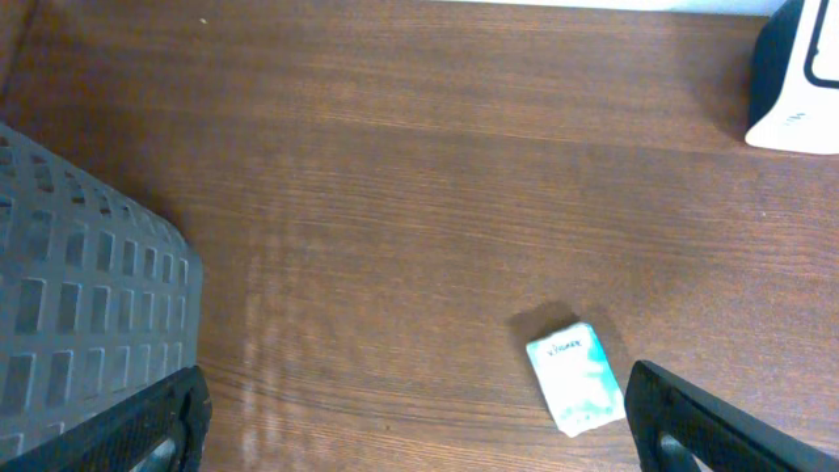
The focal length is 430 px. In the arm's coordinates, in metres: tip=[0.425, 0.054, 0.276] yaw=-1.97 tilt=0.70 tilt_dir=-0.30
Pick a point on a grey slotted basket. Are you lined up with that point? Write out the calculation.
Grey slotted basket: at (100, 264)
Spot straight below the gripper: (446, 354)
Gap right in the picture ≈ -0.209 m
Gap up in the picture ≈ 0.053 m
Picture right, in the arm's axes = (cos(yaw), sin(yaw)) = (cos(-1.97), sin(-1.97)) = (-0.389, -0.921)
Picture up, in the arm's axes = (-sin(yaw), cos(yaw)) = (0.921, -0.389)
Move = gap right × picture right + gap up × picture up = -0.209 × (-0.389, -0.921) + 0.053 × (0.921, -0.389) = (0.130, 0.172) m
New position = tip + move = (0.425, 0.054) + (0.130, 0.172) = (0.555, 0.226) m
Length of the move = √(0.130² + 0.172²) = 0.216 m
Lined up (within 0.02 m)? 0.216 ≥ 0.02, so no
